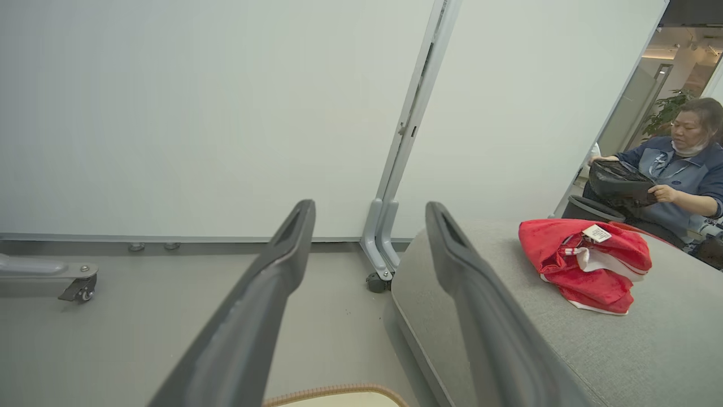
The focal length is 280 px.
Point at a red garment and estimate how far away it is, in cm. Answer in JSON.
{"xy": [553, 241], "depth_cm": 46.1}
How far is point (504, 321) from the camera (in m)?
0.063
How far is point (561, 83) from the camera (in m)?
1.011
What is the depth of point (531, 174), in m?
1.183
